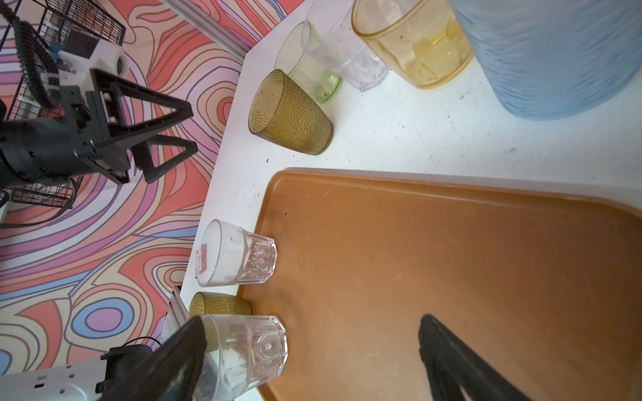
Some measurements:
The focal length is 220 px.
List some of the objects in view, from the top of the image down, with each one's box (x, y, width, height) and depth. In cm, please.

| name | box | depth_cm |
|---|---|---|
| yellow transparent cup | [352, 0, 121, 89] | 16.8 |
| clear plastic cup | [275, 22, 68, 82] | 30.9 |
| amber textured cup | [248, 70, 85, 85] | 24.5 |
| brown tray | [241, 172, 401, 229] | 13.5 |
| clear plastic cup | [196, 220, 81, 67] | 27.7 |
| amber textured cup | [188, 292, 67, 27] | 29.8 |
| clear plastic cup | [202, 315, 86, 86] | 23.9 |

